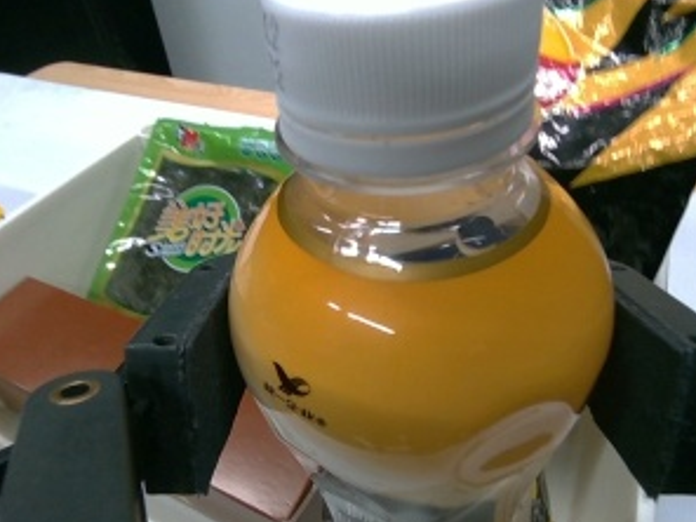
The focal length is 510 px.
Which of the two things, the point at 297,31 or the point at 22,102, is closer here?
the point at 297,31

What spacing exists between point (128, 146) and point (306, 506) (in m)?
0.234

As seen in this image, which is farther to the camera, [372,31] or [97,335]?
[97,335]

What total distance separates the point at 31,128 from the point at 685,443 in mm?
585

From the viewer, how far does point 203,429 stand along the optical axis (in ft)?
0.252

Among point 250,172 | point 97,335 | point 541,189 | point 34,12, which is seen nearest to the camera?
point 541,189

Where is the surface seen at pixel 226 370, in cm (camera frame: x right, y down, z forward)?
(-2.0, 1.8, 8.6)

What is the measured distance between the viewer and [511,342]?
6.3cm

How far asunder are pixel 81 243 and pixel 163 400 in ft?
0.841

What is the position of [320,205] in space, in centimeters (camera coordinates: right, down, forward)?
(-0.4, -0.7, 6.8)

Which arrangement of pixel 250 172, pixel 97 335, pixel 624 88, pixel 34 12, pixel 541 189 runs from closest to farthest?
pixel 541 189
pixel 624 88
pixel 97 335
pixel 250 172
pixel 34 12

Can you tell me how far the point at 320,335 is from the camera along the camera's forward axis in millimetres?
65

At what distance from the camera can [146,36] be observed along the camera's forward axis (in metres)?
1.489

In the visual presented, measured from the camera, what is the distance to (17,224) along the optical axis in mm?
260

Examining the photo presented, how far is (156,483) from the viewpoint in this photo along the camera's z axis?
0.076 meters

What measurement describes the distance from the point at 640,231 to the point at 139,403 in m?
0.143

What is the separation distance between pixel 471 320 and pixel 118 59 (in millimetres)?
1698

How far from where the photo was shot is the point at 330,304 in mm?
65

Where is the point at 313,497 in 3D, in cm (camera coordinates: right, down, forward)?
(-1.1, 8.0, 17.3)

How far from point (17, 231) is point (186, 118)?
264 mm

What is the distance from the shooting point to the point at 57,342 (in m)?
0.227

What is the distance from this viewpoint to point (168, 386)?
7.1cm

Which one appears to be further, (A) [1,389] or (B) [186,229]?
(B) [186,229]
